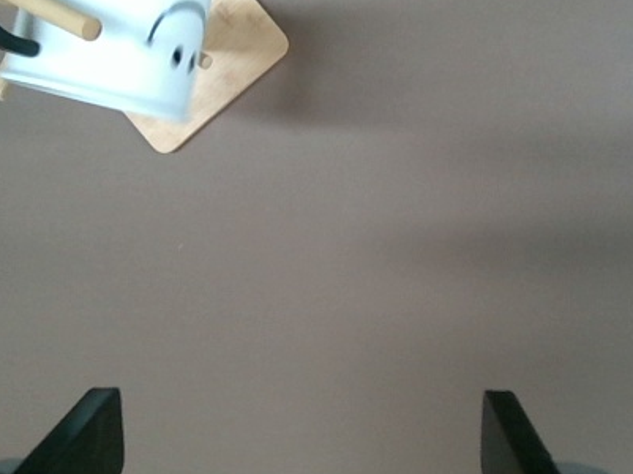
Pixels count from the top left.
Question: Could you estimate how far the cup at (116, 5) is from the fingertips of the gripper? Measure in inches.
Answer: 8.1 inches.

